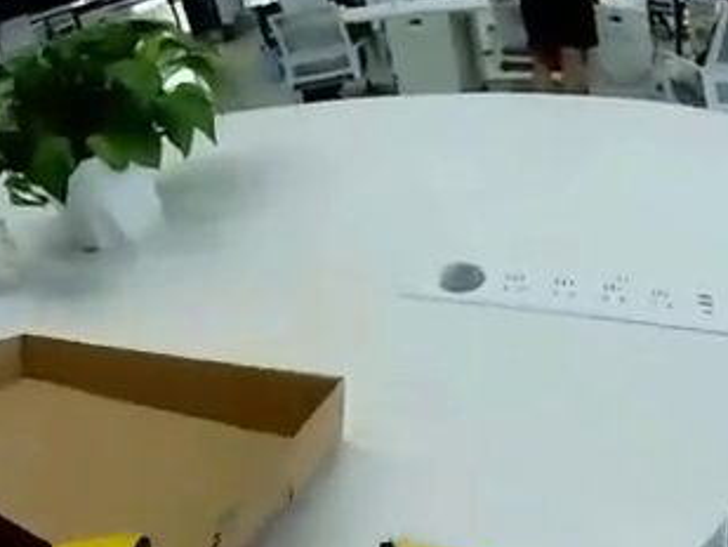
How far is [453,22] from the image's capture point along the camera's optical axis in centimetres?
278.6

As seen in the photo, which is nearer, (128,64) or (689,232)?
(689,232)

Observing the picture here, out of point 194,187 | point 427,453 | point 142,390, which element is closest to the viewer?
point 427,453

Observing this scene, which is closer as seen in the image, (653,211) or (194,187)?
(653,211)

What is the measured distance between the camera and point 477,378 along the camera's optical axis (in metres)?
0.324

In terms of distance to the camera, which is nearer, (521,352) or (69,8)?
(521,352)

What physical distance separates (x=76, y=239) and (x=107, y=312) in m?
0.209

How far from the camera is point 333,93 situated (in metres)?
3.214

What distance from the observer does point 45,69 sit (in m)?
0.430

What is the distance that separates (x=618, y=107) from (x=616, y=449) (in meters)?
0.685

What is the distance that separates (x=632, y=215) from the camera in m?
0.461

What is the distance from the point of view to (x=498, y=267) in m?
0.425

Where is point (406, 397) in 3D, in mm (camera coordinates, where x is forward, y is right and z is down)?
(320, 29, 80)

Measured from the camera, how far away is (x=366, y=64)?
3.147m

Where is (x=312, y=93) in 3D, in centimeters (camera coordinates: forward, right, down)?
(322.3, -31.2, -122.4)

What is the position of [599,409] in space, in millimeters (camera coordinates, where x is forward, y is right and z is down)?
(283, 152, 81)

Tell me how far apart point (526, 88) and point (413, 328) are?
8.619 ft

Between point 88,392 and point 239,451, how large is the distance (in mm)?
155

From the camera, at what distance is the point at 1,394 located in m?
0.319

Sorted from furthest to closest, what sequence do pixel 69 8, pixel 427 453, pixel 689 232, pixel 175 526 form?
pixel 69 8, pixel 689 232, pixel 427 453, pixel 175 526

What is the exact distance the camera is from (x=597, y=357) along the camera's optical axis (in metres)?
0.320

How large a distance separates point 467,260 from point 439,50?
2763mm

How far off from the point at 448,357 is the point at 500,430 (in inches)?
2.91
